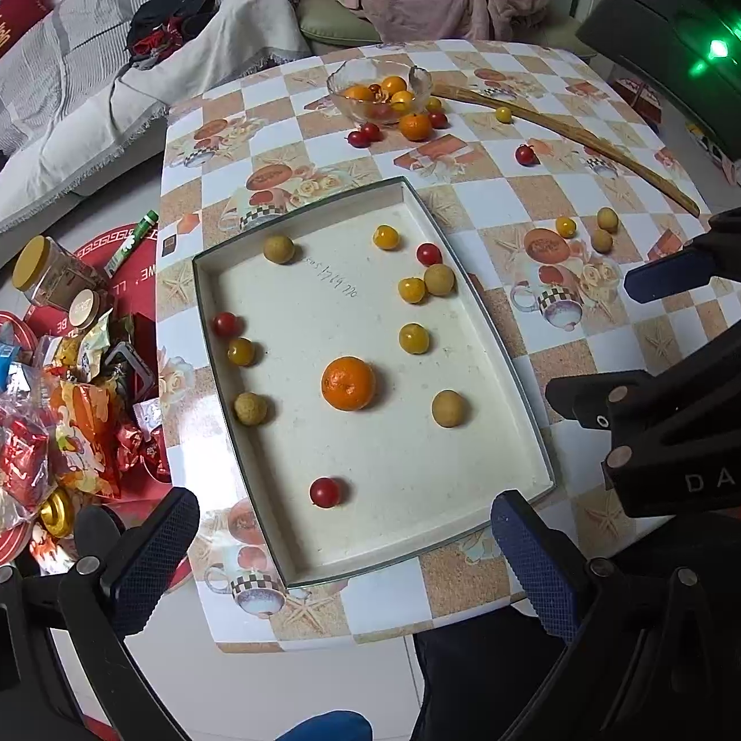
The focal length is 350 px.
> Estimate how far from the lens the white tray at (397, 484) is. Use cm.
Roughly 25.7 centimeters
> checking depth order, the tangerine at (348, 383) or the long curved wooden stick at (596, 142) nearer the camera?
The tangerine
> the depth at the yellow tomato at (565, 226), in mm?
Roughly 268 millimeters
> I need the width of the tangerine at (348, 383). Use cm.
Roughly 4.0 centimeters
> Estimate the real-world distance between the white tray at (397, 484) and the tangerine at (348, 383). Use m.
Roughly 0.086 meters
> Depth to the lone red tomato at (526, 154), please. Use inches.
Roughly 11.2 inches
